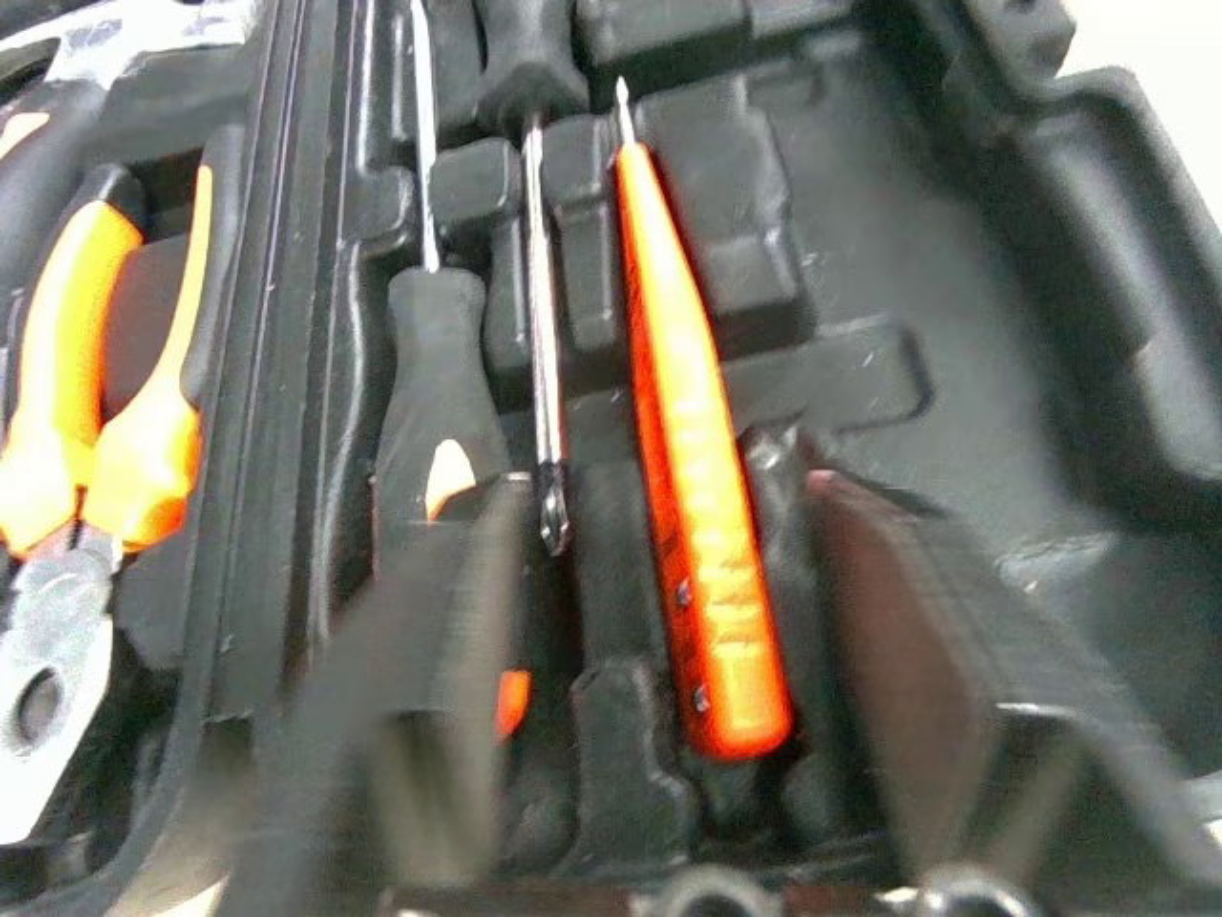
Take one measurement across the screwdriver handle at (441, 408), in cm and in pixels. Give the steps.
Actual span: about 1.7 cm
Edges: (388, 408), (495, 408)
Apparent span = 495 - 388 = 107 px
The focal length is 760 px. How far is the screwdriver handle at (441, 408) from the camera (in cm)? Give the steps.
Depth = focal length * actual span / apparent span = 760 * 1.7 / 107 = 12.1 cm
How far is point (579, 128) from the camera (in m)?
0.14
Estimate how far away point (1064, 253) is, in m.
0.11
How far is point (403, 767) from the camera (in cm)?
6.0
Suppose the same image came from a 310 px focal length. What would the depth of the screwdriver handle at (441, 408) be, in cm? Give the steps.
Depth = focal length * actual span / apparent span = 310 * 1.7 / 107 = 4.9 cm
